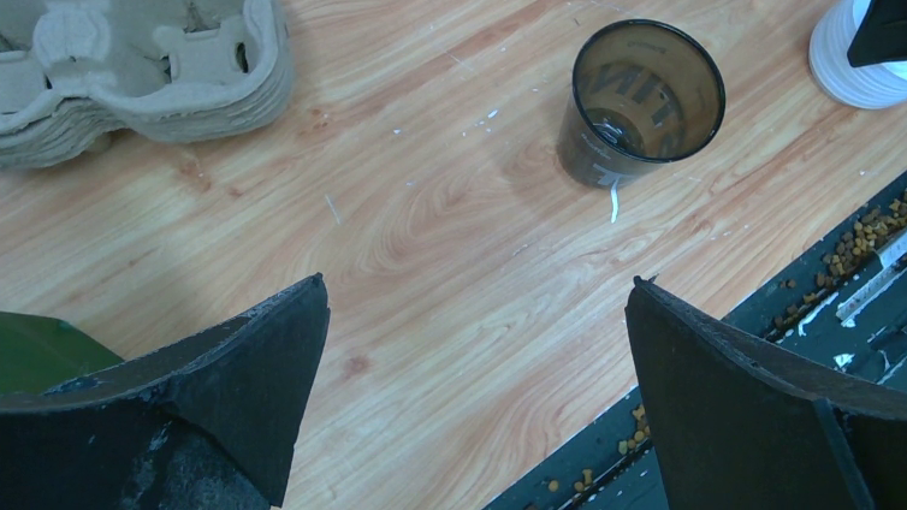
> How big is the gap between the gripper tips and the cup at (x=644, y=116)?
10.2 in.
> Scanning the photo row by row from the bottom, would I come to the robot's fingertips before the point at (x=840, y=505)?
No.
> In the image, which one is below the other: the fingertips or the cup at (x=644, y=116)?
The fingertips.
